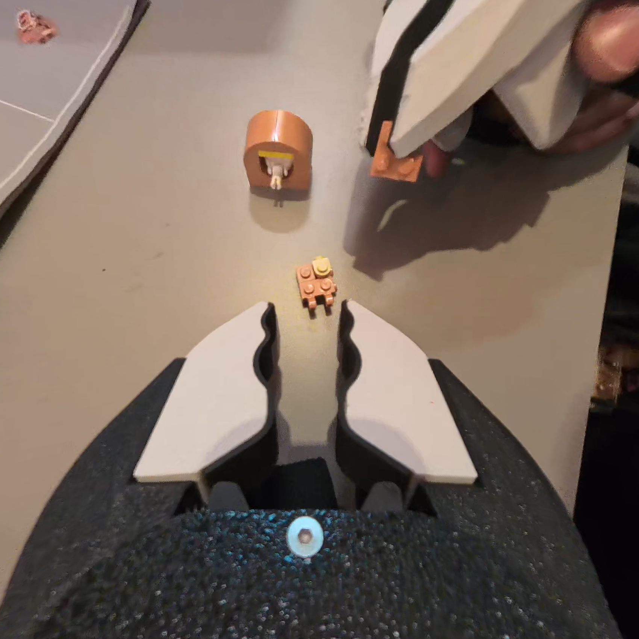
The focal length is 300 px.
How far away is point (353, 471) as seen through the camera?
0.236 ft

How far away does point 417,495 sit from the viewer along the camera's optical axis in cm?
6.1

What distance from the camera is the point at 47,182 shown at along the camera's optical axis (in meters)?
0.16

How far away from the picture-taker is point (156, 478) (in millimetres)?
59

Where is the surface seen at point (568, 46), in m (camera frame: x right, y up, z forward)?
(0.074, 0.081, 0.096)

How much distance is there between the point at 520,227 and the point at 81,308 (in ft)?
0.75

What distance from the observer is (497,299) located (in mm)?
159

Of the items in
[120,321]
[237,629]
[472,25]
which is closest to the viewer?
[237,629]

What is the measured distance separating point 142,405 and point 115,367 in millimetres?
82

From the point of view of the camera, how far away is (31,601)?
0.04m

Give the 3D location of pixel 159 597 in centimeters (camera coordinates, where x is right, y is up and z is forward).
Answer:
(-2.3, -3.9, 4.0)

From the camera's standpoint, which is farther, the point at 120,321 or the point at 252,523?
the point at 120,321

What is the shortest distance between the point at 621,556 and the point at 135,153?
31.7 centimetres

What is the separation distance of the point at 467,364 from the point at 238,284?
4.73 inches

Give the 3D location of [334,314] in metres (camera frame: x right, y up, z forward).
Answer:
(0.007, 0.002, 0.152)

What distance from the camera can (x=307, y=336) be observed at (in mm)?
148

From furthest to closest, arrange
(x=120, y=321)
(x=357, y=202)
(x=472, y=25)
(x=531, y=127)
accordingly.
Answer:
(x=357, y=202) > (x=120, y=321) > (x=531, y=127) > (x=472, y=25)

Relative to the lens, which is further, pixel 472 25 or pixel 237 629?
pixel 472 25

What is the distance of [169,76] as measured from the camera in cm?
17.4

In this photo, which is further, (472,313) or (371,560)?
(472,313)

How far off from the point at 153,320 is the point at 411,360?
0.397 feet

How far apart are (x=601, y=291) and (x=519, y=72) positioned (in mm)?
127

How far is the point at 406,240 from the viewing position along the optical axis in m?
0.16
